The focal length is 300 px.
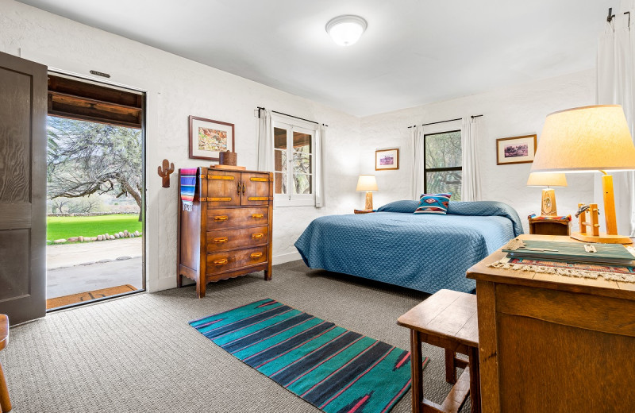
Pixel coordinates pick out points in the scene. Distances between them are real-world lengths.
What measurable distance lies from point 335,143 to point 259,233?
2567 mm

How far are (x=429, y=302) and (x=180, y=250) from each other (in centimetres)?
277

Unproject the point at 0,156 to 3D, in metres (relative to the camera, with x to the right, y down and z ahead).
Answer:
(-2.34, -0.37, 2.21)

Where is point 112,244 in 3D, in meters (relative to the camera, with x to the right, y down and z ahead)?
(-4.49, 0.82, 6.55)

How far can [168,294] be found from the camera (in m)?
3.09

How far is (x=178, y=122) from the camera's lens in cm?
334

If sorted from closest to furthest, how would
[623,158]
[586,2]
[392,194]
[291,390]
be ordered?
[623,158], [291,390], [586,2], [392,194]

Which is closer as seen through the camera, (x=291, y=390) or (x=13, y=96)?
(x=291, y=390)

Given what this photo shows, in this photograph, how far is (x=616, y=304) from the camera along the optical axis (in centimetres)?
74

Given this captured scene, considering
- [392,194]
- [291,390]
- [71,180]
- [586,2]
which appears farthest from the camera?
[71,180]

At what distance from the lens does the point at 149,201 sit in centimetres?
310

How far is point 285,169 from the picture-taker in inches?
180

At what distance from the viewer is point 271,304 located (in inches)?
108

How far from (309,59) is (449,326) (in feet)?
10.4

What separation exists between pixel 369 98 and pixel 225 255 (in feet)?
10.7

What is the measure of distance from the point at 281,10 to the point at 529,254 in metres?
2.55

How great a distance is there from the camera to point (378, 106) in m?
5.11

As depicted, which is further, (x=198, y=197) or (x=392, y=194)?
(x=392, y=194)

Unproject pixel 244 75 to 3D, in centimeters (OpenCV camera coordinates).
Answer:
(-95, -169, 388)

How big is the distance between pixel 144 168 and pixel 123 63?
1025 millimetres

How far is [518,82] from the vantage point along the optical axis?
13.4 feet

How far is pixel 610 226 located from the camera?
1378 mm

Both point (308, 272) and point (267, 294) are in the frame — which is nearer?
point (267, 294)
